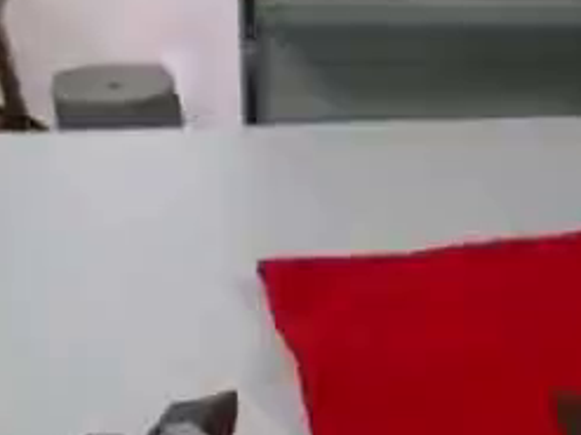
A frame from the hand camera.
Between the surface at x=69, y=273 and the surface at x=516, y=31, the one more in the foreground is the surface at x=69, y=273.
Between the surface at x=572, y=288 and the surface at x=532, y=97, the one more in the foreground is the surface at x=572, y=288.
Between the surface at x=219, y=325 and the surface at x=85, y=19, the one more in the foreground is the surface at x=219, y=325.
